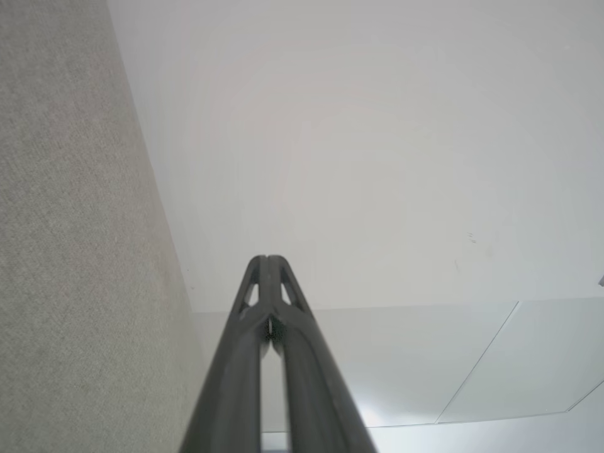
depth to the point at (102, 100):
25.1 cm
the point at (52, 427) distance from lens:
17.8 cm
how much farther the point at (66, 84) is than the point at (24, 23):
4.1 cm
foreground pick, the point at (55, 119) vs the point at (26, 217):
The point at (26, 217)
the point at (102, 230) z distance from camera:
23.9 cm
